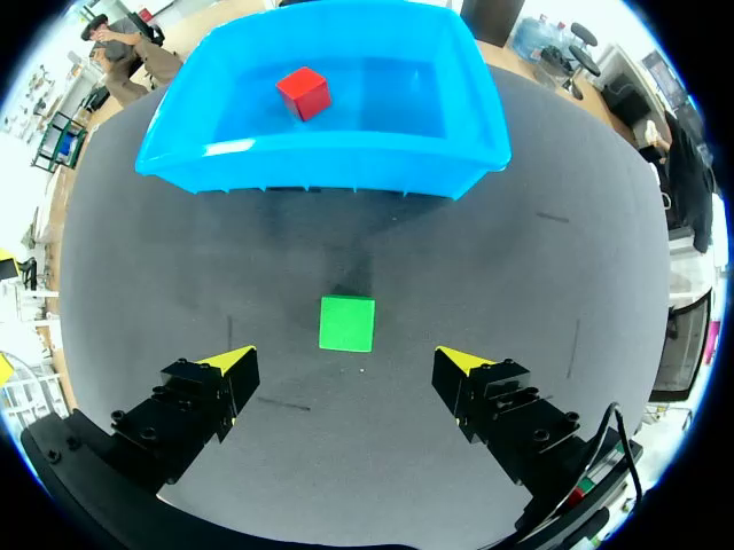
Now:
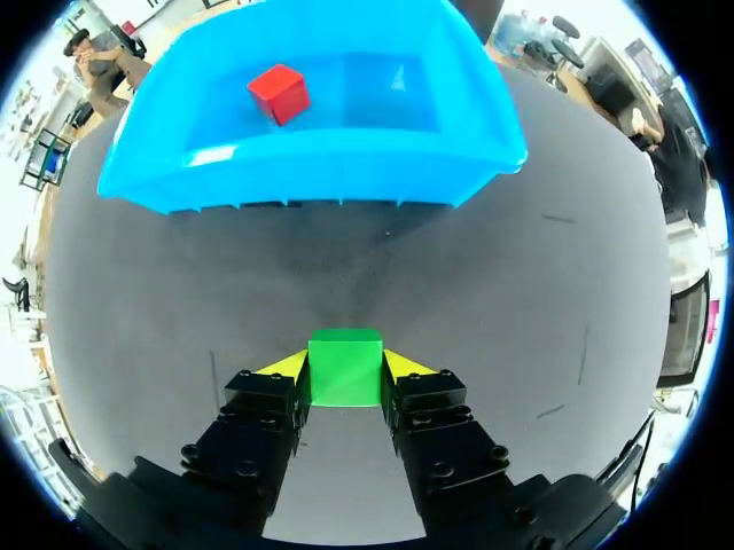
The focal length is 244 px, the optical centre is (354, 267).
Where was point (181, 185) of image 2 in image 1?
[216, 167]
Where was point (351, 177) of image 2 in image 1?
[364, 169]
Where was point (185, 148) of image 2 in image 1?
[215, 136]
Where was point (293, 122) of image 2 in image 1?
[315, 118]
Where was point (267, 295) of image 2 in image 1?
[285, 268]
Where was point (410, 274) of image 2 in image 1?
[411, 257]
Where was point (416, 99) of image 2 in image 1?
[426, 103]
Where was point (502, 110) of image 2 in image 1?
[494, 117]
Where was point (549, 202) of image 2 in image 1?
[546, 202]
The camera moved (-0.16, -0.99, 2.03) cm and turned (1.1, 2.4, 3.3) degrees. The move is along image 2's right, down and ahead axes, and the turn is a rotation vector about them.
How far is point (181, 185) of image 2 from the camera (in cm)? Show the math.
In image 1: (216, 167)
Lens distortion: too large to triangulate
Depth by eye ~ 9.8 cm
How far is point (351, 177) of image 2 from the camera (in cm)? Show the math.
In image 1: (364, 169)
Lens distortion: small
Without the rotation = (364, 169) rotated by (-1.1, -2.4, -3.3) degrees = (348, 174)
Parallax in x = 348 - 351 = -3 px, too small to triangulate
Depth by eye ~ 10.7 cm
